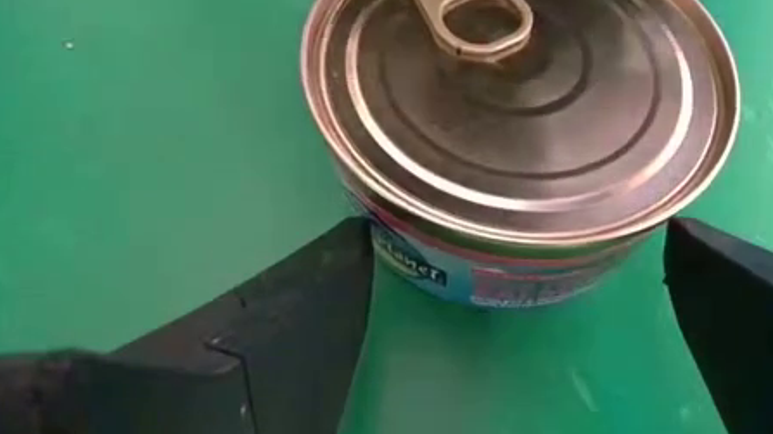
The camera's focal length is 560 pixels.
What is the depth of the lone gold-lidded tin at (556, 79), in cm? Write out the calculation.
Physical size: about 7.7 cm
Edge pixels: (344, 182), (705, 7)
Size in pixels = sqrt((705 - 344)^2 + (182 - 7)^2) = 401 px
Distance = focal length * physical size / size in pixels = 560 * 7.7 / 401 = 10.8 cm
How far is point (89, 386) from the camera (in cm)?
3.8
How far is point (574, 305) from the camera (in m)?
0.125
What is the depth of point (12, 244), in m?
0.123
